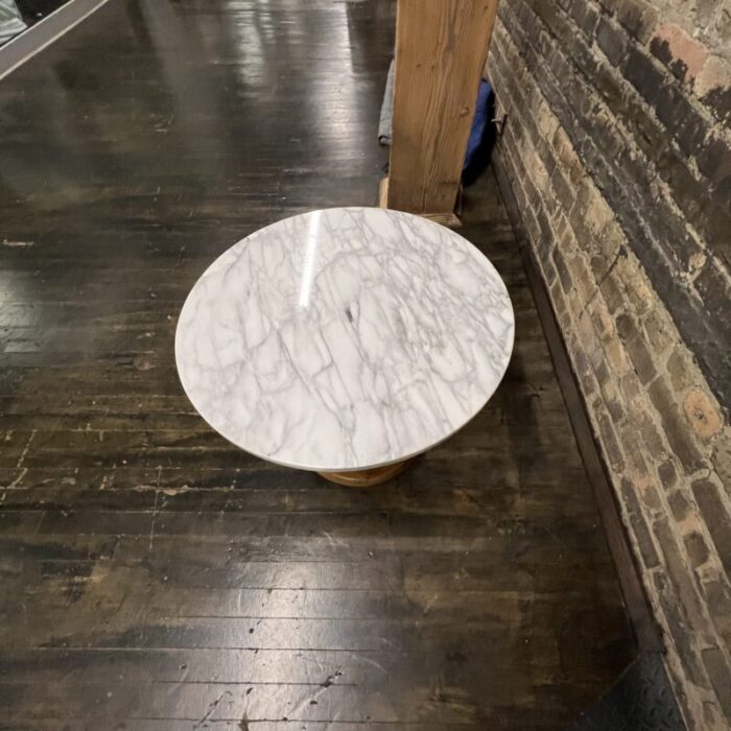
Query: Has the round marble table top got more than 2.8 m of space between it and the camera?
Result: nope
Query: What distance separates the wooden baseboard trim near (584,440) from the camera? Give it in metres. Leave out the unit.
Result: 1.64
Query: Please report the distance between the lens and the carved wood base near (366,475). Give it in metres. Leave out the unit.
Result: 1.58
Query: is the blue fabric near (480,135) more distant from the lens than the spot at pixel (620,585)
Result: yep
